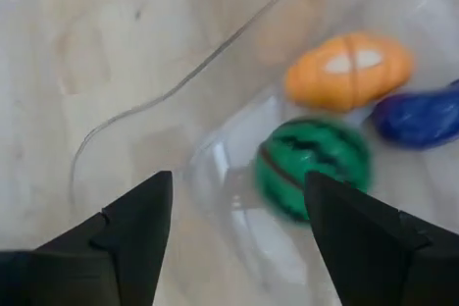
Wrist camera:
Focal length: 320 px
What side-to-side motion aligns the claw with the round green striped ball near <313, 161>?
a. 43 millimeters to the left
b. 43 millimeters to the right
b

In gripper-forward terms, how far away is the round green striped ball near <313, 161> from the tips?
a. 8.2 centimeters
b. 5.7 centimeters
b

